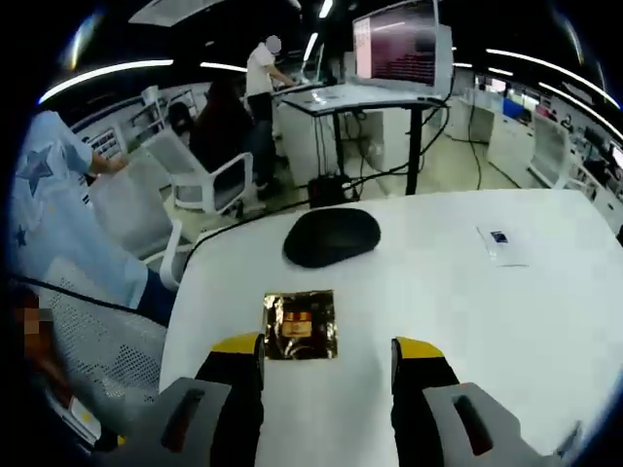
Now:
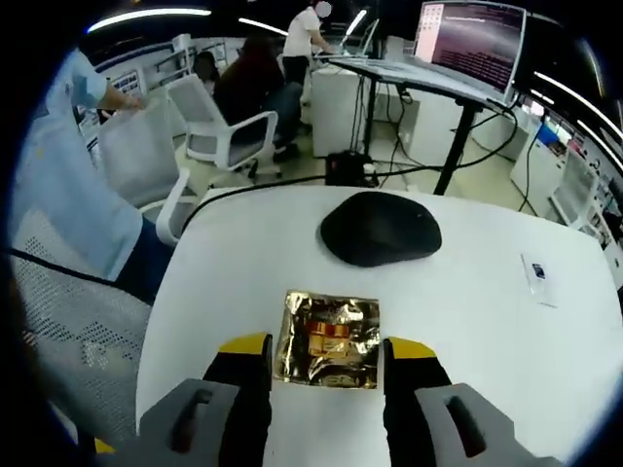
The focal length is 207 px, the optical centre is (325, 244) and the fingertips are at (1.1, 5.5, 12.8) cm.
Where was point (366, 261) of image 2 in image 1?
[319, 262]
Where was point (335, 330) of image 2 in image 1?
[300, 316]
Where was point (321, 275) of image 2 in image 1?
[288, 280]
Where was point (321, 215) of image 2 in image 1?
[284, 236]
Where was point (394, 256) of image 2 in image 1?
[343, 254]
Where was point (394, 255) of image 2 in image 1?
[342, 253]
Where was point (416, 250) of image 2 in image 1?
[360, 246]
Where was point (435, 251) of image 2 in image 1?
[377, 243]
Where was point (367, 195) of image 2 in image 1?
[314, 213]
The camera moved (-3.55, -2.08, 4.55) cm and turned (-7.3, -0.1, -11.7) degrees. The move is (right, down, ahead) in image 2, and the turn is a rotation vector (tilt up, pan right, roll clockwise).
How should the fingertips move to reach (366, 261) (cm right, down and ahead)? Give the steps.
Match in image 1: (319, 262)
Lens distortion: small
Without the rotation = (319, 262) rotated by (7.3, 0.1, 11.7) degrees = (319, 234)
Disparity in x = 319 - 366 = -47 px
Pixels from centre = 319 - 325 = -6 px
Depth = (focal length * move right - pixels from centre * move ahead) / disparity = (207 * (-3.55) - (-6) * 4.55) / (-47) = (-734.85 - (-27.3)) / (-47) = -707.55 / (-47) = 15.1 cm
Right of the camera = (x - centre x) * depth / focal length = (366 - 325) * 15.1 / 207 = 3.0 cm
Down from the camera = (y - centre y) * depth / focal length = (261 - 244) * 15.1 / 207 = 1.2 cm
Offset = (right, down, depth) - fingertips = (3.0, 1.2, 15.1) - (1.1, 5.5, 12.8) = (1.9, -4.3, 2.3) cm
Between the fingers? no
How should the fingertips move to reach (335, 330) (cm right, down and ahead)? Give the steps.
Match in image 1: (300, 316)
Lens distortion: small
Without the rotation = (300, 316) rotated by (7.3, 0.1, 11.7) degrees = (290, 281)
Disparity in y = 281 - 330 = -49 px
Pixels from centre = 281 - 244 = 37 px
Depth = (focal length * move down - pixels from centre * move ahead) / disparity = (207 * (-2.08) - 37 * 4.55) / (-49) = (-430.56 - 168.35) / (-49) = -598.91 / (-49) = 12.2 cm
Right of the camera: about 0.6 cm
Down from the camera: about 5.4 cm
Offset = (right, down, depth) - fingertips = (0.6, 5.4, 12.2) - (1.1, 5.5, 12.8) = (-0.5, -0.1, -0.6) cm
Between the fingers? yes
